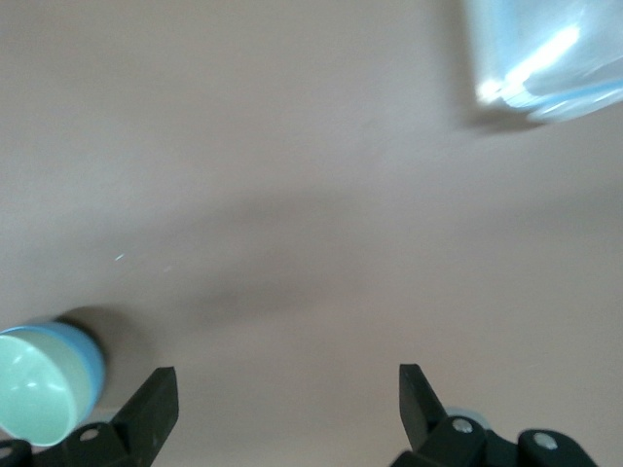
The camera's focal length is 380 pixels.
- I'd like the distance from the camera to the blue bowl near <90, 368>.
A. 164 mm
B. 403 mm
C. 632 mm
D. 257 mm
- B.
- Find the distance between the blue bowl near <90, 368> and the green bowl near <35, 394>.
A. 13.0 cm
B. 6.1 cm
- B.
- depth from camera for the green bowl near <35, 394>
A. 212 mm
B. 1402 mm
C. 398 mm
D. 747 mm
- C.
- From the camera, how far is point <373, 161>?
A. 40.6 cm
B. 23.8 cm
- A.
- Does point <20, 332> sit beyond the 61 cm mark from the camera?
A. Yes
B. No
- B.
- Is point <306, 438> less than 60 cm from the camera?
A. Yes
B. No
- A.
